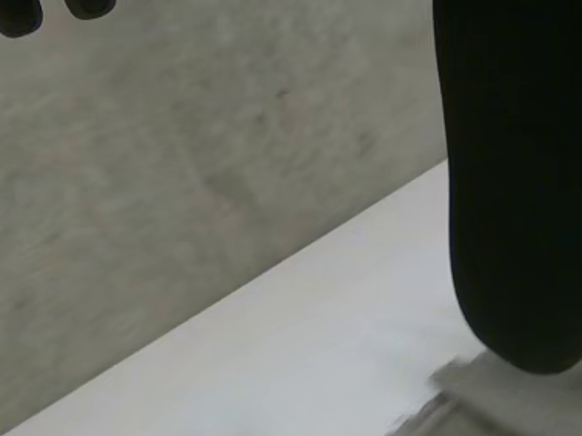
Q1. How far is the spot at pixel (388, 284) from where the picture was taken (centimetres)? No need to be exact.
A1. ~51 cm

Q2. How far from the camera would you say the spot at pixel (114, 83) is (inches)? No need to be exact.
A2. ~23 in

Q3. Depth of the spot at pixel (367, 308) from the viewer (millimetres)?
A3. ~488 mm

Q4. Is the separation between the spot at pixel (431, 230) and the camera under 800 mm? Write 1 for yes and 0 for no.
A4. 1

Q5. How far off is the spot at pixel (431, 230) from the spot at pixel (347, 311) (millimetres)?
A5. ~137 mm

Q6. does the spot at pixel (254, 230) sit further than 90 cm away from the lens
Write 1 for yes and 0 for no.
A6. 0

